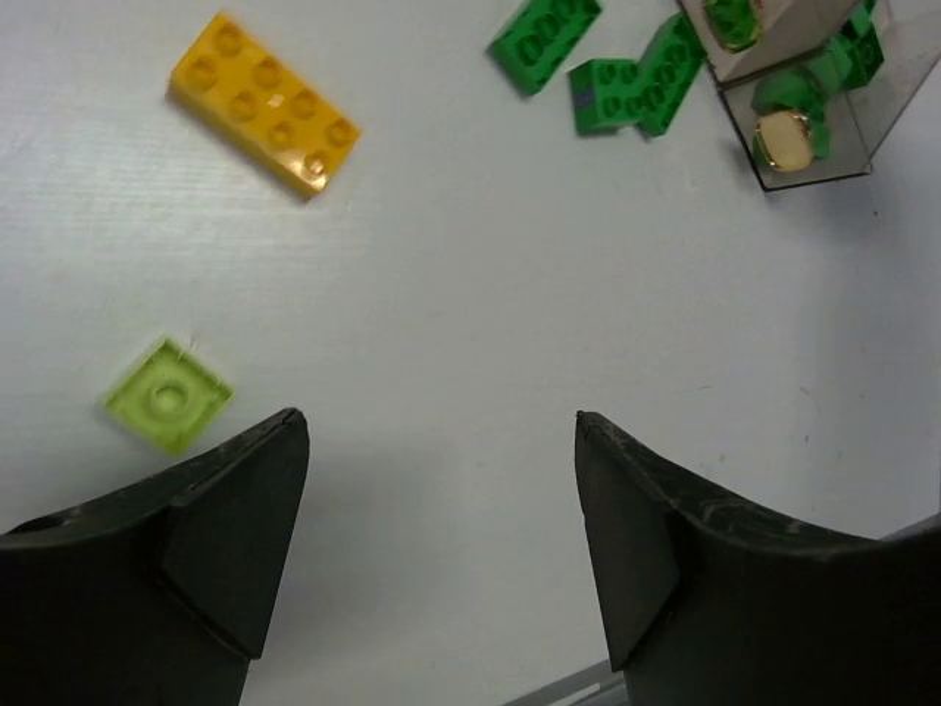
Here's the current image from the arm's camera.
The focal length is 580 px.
To get the pale lime square plate at (168, 394) to the orange-yellow eight-stud brick at (265, 103), which way does it have to go in the frame: down or up?
Answer: up
width of the pale lime square plate at (168, 394) more than 3in? Reply YES or NO.
Answer: NO
